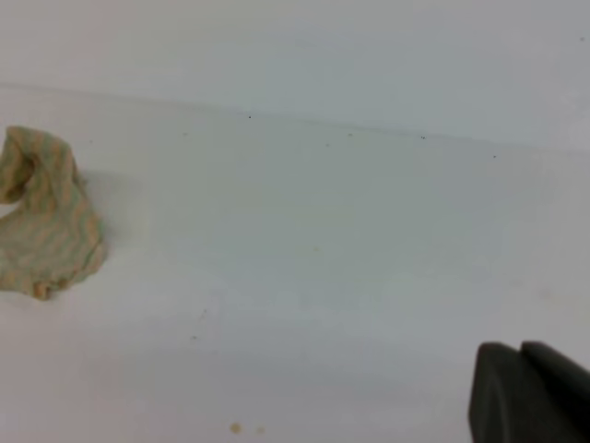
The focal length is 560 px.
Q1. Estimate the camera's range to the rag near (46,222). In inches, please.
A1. About 14.8 inches

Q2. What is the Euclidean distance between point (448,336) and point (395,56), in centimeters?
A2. About 27.4 centimeters

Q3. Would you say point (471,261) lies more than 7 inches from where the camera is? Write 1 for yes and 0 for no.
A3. 1

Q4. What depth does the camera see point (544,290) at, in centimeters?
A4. About 36.5 centimeters

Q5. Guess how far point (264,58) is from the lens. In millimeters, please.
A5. About 510 millimeters

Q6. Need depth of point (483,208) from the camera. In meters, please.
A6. About 0.429 meters

